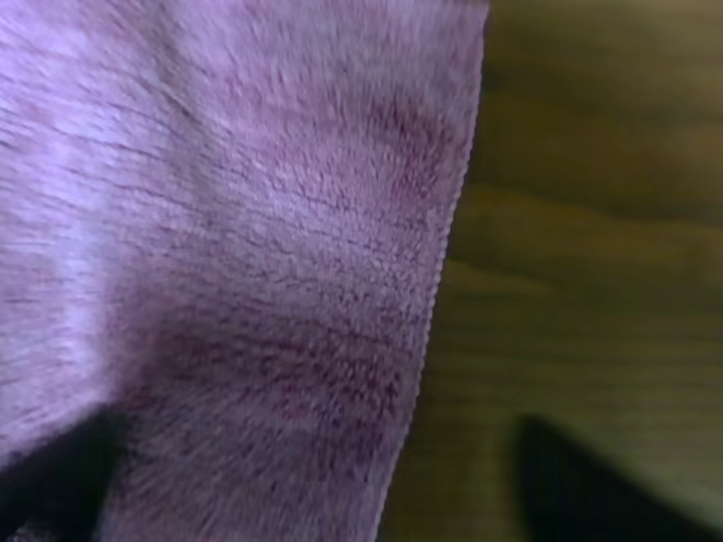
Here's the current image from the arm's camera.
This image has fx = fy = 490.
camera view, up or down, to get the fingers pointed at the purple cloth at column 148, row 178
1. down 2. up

2. up

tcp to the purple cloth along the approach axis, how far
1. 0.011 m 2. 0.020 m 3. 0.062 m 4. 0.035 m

4. 0.035 m

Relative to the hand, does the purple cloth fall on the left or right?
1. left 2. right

1. left

